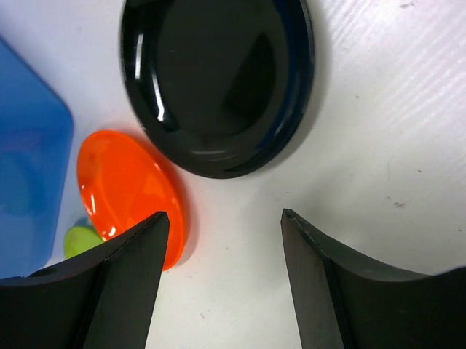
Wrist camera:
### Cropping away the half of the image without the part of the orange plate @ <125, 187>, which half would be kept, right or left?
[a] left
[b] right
[a] left

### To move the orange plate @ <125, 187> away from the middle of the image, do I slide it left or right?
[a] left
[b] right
[a] left

